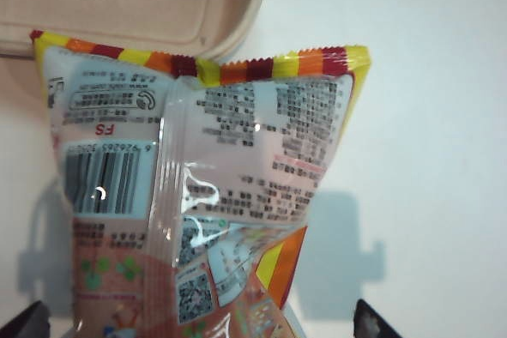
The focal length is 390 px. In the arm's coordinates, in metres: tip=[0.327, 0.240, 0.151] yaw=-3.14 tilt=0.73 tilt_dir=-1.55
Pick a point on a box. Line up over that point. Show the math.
Box: at (111, 0)
Spot straight below the gripper: (209, 294)
Error right in the picture ≈ -0.069 m
Error up in the picture ≈ 0.147 m
Picture right, in the arm's axes = (cos(yaw), sin(yaw)) = (cos(-3.14), sin(-3.14)) = (-1.000, -0.002)
Picture up, in the arm's axes = (-sin(yaw), cos(yaw)) = (0.002, -1.000)
Move = error right × picture right + error up × picture up = -0.069 × (-1.000, -0.002) + 0.147 × (0.002, -1.000) = (0.069, -0.147) m
Goal = tip + move = (0.327, 0.240) + (0.069, -0.147) = (0.396, 0.093) m
Distance to move = √(0.069² + (-0.147)²) = 0.162 m
Lined up to begin with (within 0.02 m)? 0.162 ≥ 0.02, so no
